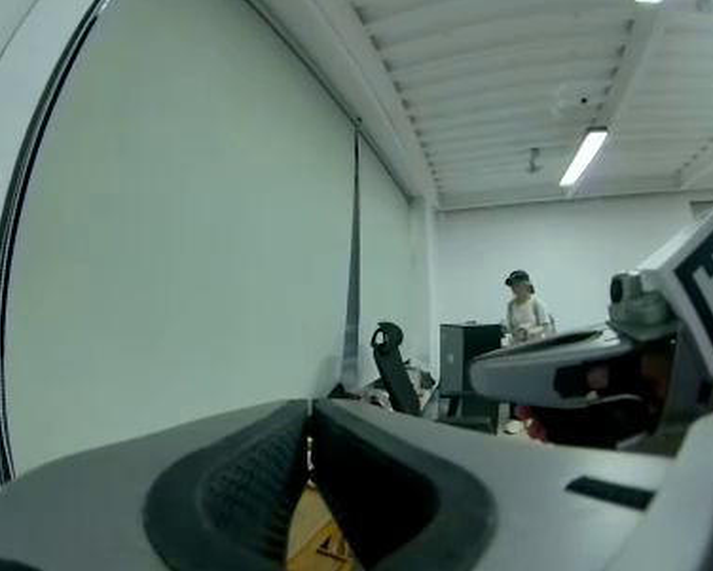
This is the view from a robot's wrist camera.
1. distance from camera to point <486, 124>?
2.52 m
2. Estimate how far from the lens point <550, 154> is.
2.99 m
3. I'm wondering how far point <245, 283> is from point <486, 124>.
2.80 m
